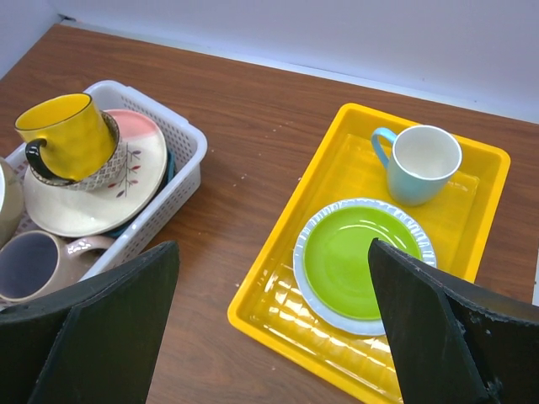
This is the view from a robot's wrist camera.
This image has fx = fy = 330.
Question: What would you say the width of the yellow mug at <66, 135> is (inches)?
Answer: 3.6 in.

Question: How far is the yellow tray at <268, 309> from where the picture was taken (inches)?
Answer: 17.9 in.

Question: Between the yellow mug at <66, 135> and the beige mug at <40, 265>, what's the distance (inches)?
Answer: 6.5 in.

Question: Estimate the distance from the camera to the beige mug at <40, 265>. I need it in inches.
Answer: 15.7 in.

